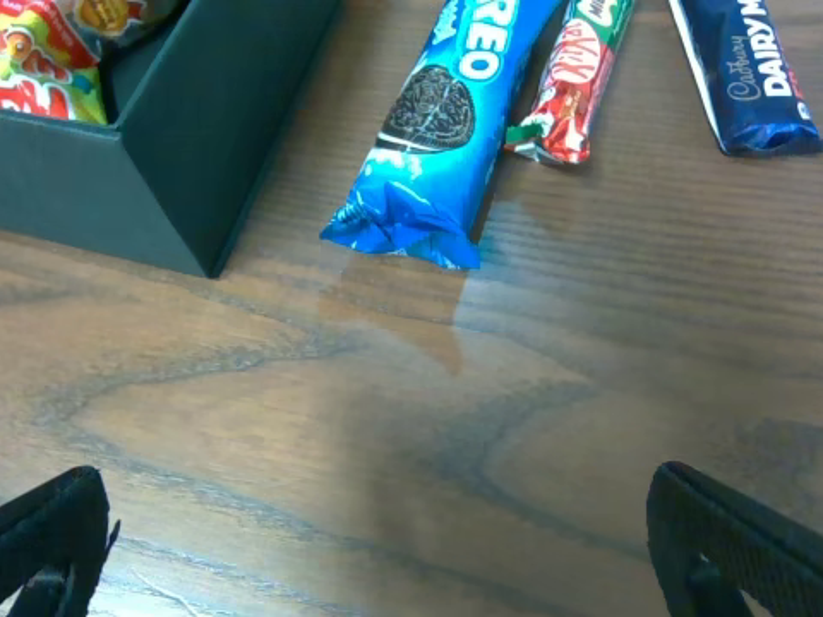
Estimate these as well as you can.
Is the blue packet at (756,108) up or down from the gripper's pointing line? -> up
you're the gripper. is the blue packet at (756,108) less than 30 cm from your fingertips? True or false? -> true
